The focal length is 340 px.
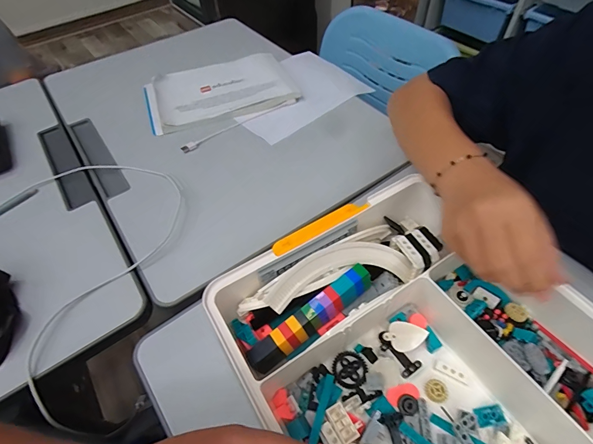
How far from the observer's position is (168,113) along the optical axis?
770 millimetres

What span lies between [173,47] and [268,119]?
39.8 cm

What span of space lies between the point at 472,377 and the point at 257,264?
0.25 m

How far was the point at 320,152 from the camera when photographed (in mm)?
544

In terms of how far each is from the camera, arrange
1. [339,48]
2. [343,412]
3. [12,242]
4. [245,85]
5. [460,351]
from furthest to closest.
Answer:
[339,48], [245,85], [12,242], [460,351], [343,412]

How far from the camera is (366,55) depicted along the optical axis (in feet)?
2.86

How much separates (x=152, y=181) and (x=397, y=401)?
17.53 inches

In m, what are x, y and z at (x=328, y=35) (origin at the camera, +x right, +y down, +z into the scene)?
(0.081, -0.475, 0.871)

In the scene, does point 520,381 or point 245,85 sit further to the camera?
point 245,85

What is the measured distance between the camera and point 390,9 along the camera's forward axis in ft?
7.73

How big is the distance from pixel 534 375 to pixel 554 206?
193 mm

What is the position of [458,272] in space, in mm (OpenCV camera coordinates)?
(193, 60, 409)

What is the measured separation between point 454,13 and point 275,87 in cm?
113.3

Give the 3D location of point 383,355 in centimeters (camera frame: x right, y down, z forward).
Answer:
(9.0, 13.9, 35.5)

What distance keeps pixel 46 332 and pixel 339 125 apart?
48.2cm

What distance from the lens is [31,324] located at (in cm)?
39.6

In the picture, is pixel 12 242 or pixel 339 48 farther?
pixel 339 48

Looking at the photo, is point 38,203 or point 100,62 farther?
point 100,62

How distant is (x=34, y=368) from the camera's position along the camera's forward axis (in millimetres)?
367

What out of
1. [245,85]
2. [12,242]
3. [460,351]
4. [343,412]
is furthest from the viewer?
[245,85]

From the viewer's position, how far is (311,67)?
0.72 m

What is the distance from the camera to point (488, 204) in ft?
0.87

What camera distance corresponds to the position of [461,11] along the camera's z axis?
1.35 m
